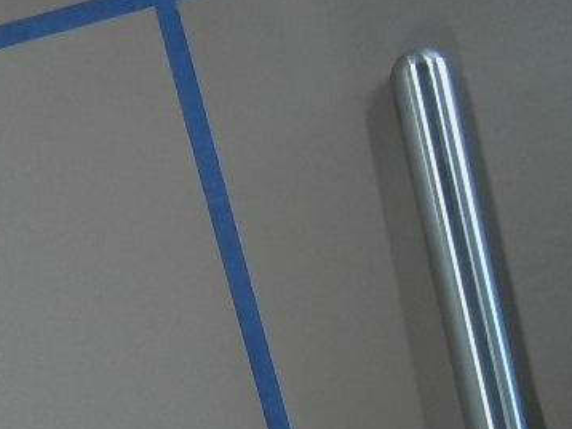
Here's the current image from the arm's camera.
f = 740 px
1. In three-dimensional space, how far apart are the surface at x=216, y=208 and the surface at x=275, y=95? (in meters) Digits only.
0.056
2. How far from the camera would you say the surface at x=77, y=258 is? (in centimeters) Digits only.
32.4
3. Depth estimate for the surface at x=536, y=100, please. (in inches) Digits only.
13.6
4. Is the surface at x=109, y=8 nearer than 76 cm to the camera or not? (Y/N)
Y
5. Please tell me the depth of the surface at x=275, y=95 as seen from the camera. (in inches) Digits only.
13.1
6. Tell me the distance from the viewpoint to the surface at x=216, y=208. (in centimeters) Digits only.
33.0
